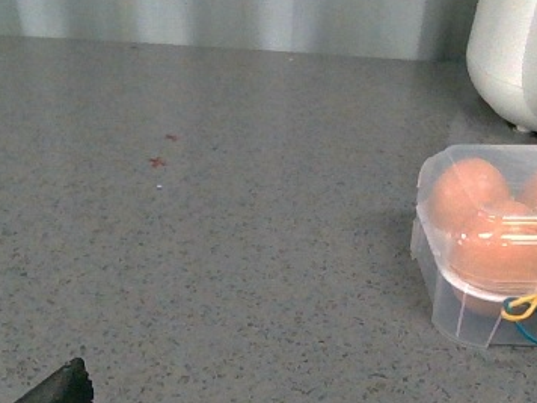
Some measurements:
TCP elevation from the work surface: 10.6 centimetres
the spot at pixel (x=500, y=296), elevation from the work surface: 3.0 centimetres
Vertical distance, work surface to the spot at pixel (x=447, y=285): 2.7 centimetres
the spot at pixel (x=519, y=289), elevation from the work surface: 3.5 centimetres
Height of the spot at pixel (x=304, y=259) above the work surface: 0.0 centimetres
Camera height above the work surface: 17.6 centimetres
